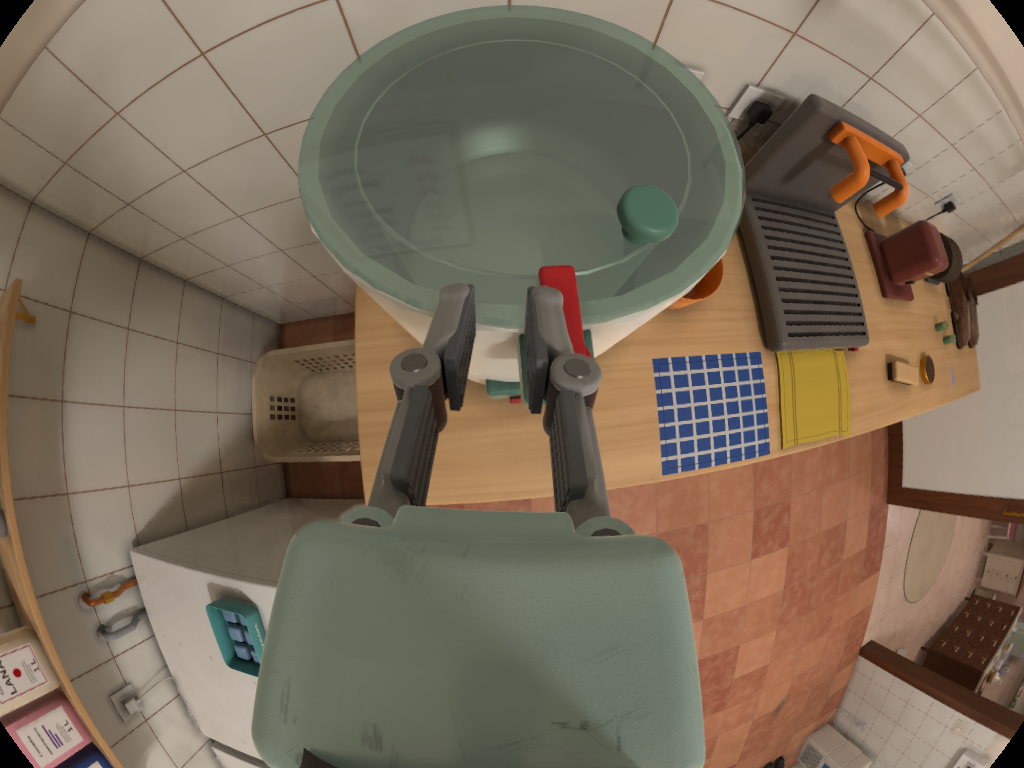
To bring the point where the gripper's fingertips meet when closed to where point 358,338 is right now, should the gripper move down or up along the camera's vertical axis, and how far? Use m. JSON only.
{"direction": "up", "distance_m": 0.051}

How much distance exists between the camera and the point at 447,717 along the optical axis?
0.03m

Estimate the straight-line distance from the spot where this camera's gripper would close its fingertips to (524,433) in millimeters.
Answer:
399

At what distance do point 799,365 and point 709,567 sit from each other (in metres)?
1.20

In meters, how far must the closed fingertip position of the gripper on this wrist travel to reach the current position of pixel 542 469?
0.41

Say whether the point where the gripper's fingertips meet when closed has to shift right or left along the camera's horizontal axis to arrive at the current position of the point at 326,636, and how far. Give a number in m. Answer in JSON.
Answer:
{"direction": "left", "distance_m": 0.022}

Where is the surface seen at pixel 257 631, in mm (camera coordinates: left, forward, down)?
(461, 450, 449)

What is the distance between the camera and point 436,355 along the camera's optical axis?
0.10m

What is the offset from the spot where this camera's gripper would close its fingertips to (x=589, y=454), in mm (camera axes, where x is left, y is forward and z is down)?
(-23, -52, 35)

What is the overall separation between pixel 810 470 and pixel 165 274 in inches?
105.13

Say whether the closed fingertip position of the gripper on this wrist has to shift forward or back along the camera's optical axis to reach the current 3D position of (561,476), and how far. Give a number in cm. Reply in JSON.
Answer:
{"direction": "back", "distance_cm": 4.7}

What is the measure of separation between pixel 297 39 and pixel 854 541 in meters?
2.82

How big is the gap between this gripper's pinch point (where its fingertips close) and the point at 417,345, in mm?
422

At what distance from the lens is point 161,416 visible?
0.70 metres

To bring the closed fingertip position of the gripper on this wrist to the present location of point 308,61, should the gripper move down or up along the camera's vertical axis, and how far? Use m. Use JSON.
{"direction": "up", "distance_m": 0.410}

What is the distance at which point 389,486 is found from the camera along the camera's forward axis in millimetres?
80

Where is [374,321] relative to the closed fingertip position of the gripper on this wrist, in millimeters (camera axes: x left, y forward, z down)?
(206, 400, -77)

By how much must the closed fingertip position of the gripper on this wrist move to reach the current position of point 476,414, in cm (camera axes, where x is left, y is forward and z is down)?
(4.6, 39.0, 6.2)

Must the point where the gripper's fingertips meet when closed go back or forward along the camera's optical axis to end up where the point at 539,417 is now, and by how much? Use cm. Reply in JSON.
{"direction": "forward", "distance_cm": 39.1}

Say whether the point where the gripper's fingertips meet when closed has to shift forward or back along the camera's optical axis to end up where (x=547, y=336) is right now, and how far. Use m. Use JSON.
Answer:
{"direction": "back", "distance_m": 0.022}
